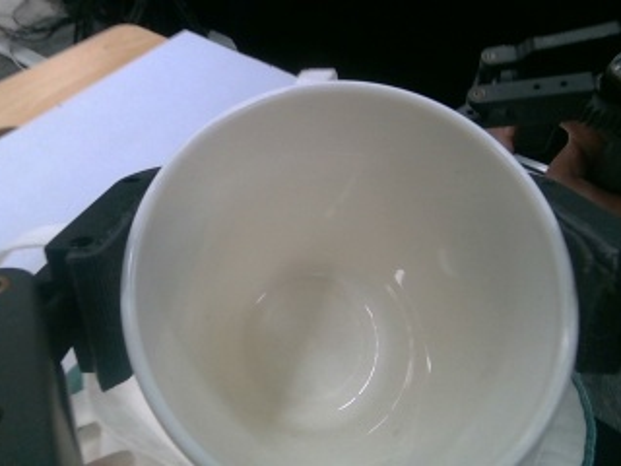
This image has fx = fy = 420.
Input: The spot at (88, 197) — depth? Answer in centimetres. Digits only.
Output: 33
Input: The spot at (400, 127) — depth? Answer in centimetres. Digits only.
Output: 10
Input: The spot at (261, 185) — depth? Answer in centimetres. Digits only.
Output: 11
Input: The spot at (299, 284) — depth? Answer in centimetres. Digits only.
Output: 13
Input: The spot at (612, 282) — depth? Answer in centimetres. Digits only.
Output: 7
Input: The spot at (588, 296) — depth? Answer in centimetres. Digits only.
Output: 8
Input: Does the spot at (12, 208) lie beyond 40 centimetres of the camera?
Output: no
